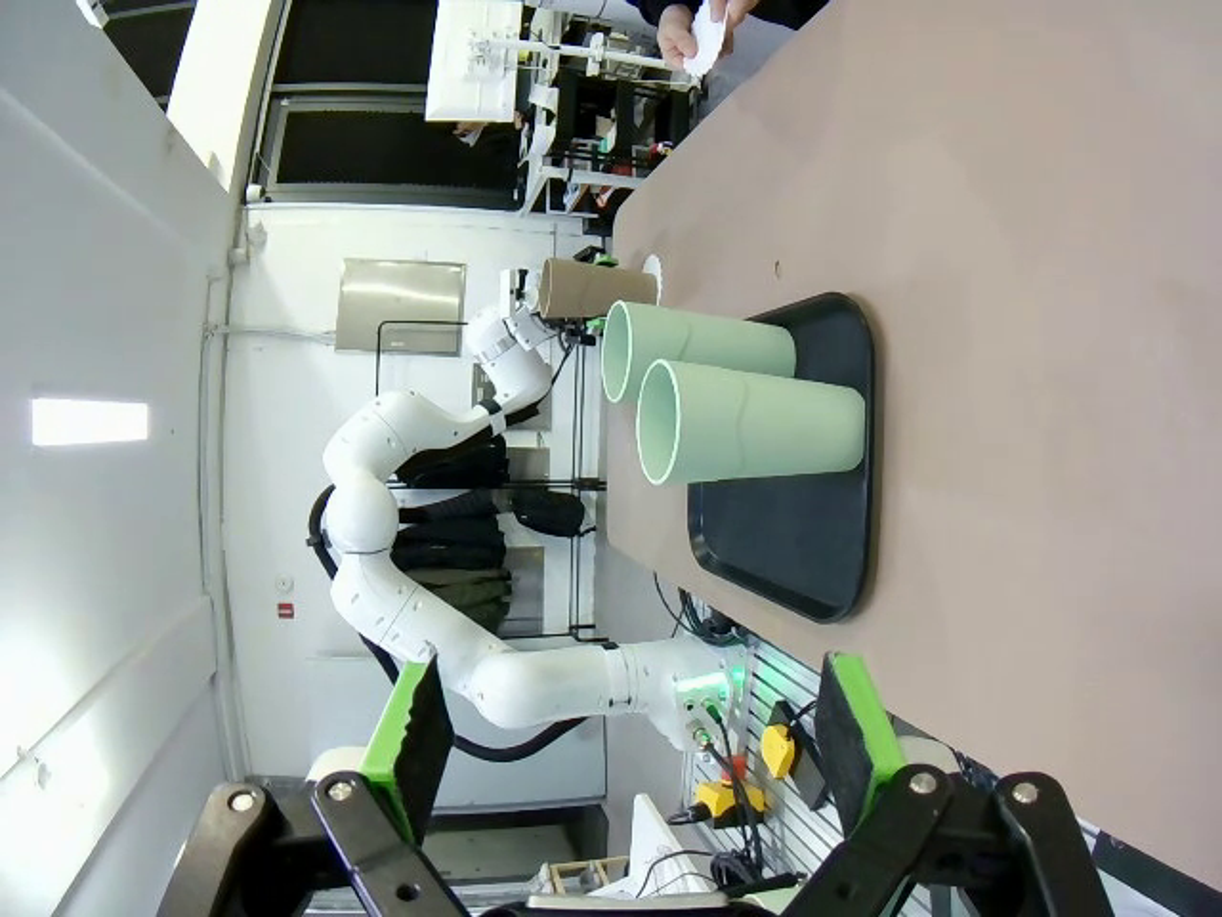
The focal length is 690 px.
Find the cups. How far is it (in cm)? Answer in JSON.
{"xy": [745, 421], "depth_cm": 45.4}
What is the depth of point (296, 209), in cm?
387.5
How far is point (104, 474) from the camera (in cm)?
230.7
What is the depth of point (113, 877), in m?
1.940
